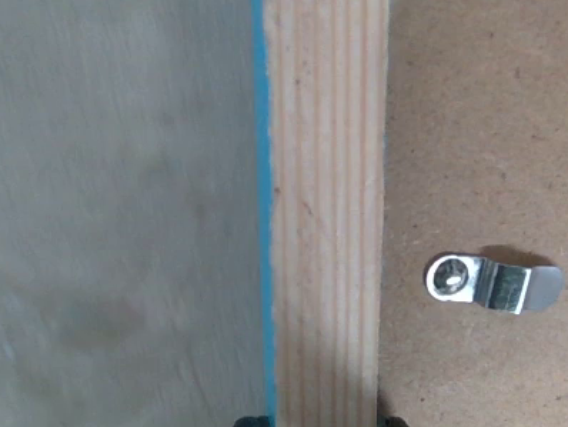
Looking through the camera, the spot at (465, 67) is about 0.083 m away.
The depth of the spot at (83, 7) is 0.081 m.
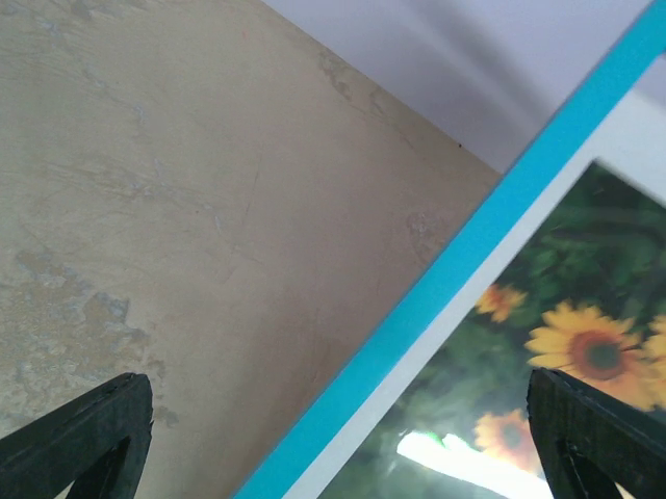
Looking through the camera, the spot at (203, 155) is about 0.345 m away.
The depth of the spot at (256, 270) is 0.335 m.
